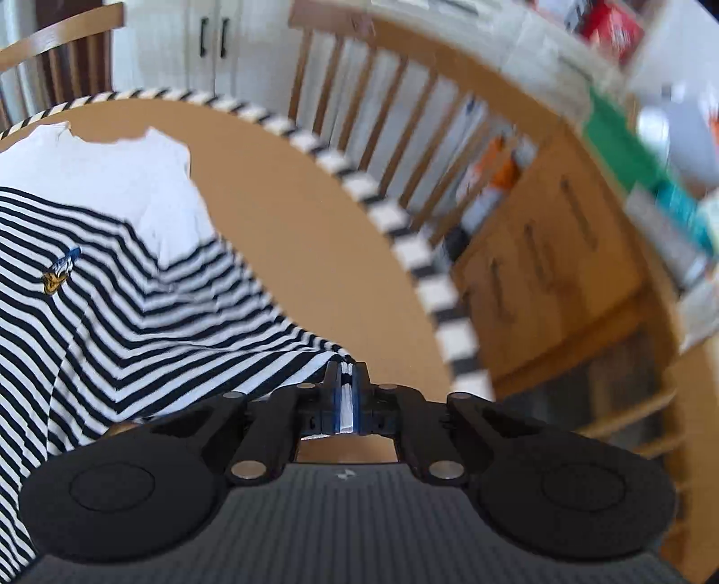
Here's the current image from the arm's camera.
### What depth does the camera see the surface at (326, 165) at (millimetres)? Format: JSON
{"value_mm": 334}

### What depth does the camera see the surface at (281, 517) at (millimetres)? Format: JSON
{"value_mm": 45}

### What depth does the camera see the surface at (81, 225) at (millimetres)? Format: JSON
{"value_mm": 229}

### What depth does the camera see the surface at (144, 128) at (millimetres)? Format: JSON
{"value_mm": 309}

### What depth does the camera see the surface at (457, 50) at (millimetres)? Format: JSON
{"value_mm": 376}

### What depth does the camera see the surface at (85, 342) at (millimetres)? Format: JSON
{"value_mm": 186}

